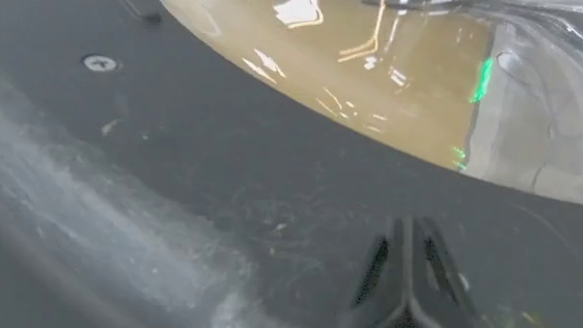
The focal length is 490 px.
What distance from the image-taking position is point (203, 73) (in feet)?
0.580

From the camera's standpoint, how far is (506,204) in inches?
6.06

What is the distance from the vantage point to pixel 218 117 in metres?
0.164

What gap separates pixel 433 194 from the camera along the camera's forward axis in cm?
15.3
